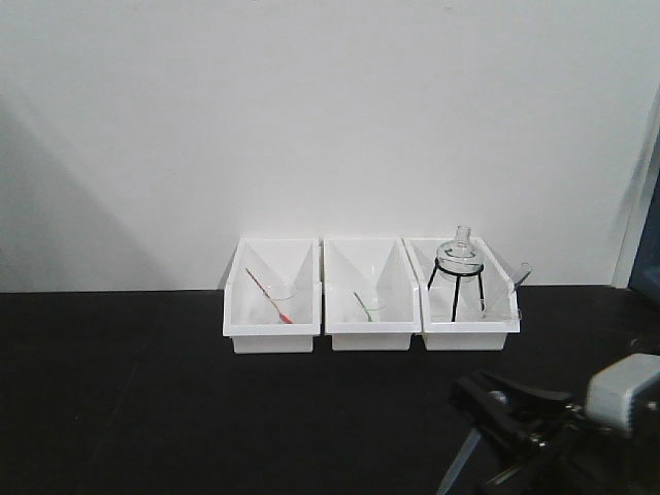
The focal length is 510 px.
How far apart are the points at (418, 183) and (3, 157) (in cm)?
74.7
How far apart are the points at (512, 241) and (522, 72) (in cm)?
32.2
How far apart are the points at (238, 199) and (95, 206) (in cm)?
27.3
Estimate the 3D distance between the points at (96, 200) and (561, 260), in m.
0.924
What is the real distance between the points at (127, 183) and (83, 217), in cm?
11.6
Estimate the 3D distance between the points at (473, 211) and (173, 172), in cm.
56.9
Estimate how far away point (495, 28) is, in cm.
85.4
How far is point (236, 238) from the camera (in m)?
0.984
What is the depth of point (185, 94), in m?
0.882
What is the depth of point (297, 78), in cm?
87.1
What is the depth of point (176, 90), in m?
0.880
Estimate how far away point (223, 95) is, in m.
0.881
